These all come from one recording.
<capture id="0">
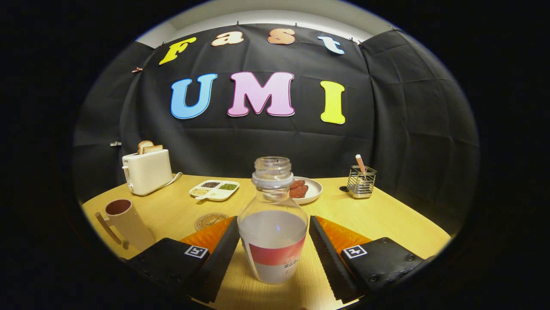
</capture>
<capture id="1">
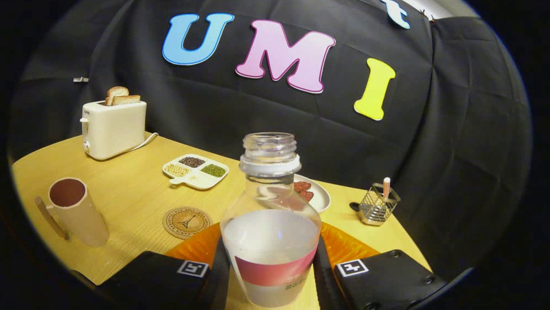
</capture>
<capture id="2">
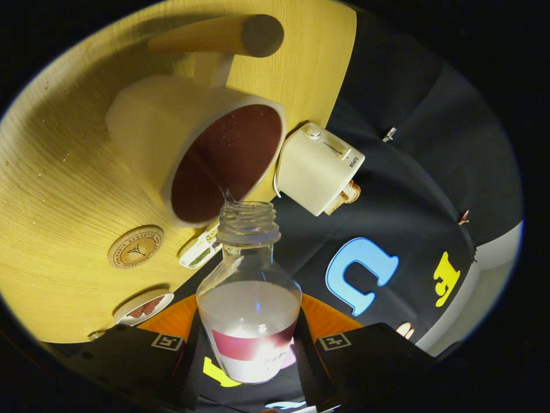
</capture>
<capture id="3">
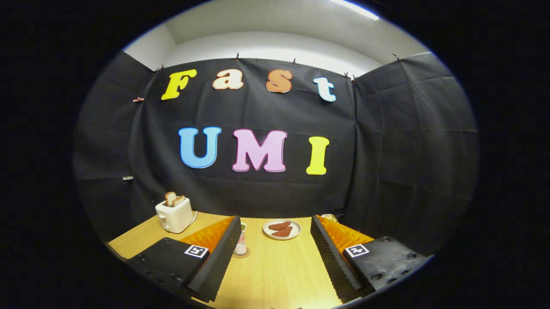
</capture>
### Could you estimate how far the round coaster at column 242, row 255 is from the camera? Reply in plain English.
From where the picture was taken, the round coaster at column 242, row 255 is about 414 mm away.

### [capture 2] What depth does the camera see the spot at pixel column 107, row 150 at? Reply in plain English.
From the lens, the spot at pixel column 107, row 150 is about 106 mm away.

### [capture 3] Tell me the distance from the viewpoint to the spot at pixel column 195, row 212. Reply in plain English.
In camera coordinates, the spot at pixel column 195, row 212 has a depth of 767 mm.

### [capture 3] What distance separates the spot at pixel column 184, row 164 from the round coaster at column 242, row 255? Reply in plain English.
A straight line from the spot at pixel column 184, row 164 to the round coaster at column 242, row 255 would be 766 mm long.

